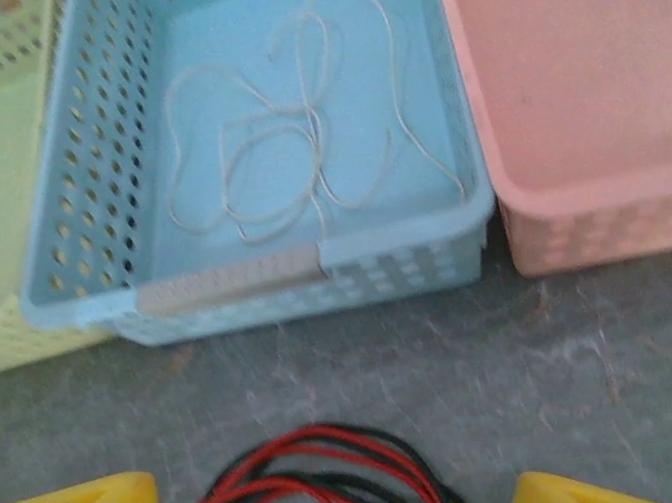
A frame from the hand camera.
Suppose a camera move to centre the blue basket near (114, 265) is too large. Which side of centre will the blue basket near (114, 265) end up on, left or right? Right
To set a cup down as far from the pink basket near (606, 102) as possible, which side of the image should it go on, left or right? Left
